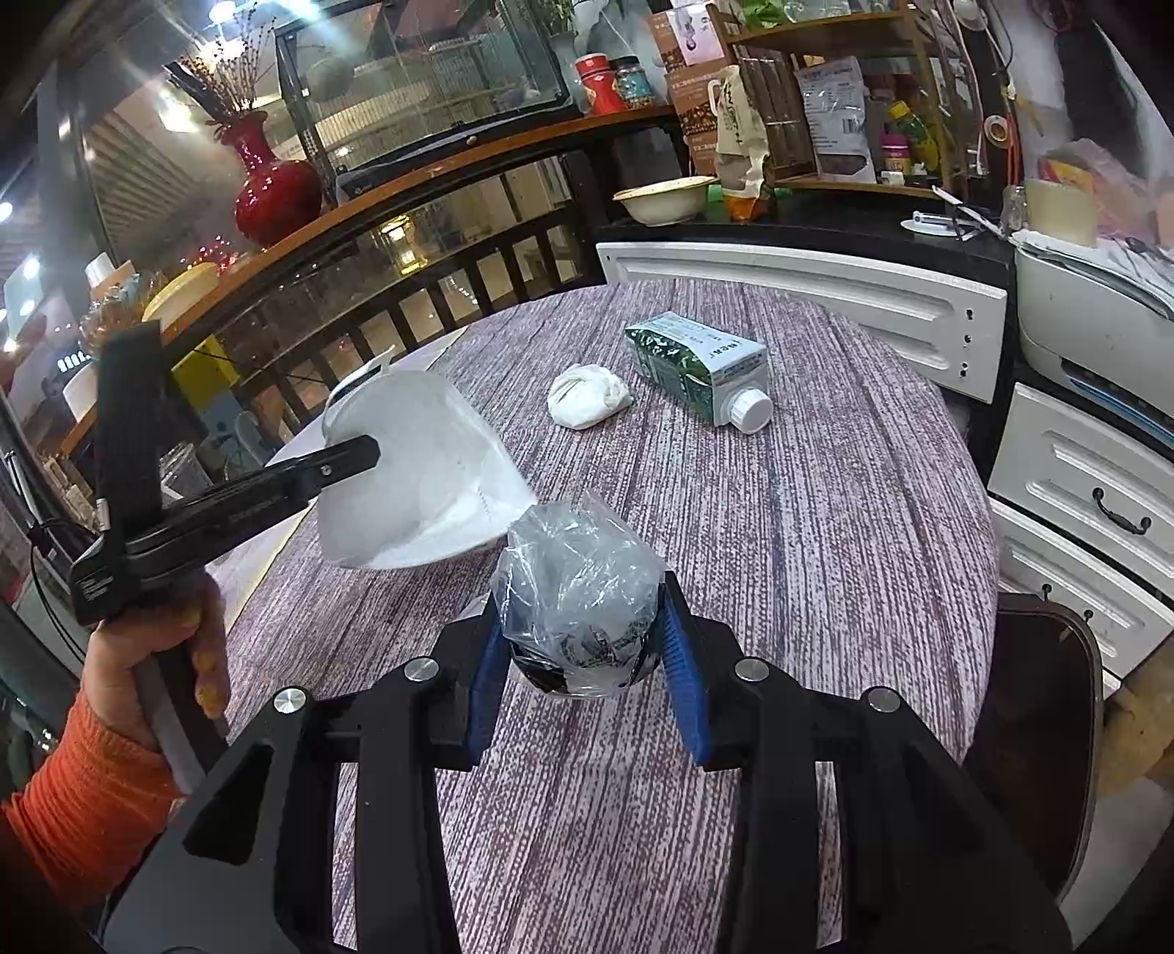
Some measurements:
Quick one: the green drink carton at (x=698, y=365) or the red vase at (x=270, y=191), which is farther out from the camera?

red vase

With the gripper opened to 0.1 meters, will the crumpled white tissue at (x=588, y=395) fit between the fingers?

yep

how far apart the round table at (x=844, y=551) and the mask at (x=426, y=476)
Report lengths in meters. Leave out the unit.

0.224

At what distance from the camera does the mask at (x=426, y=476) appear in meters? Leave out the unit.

0.245

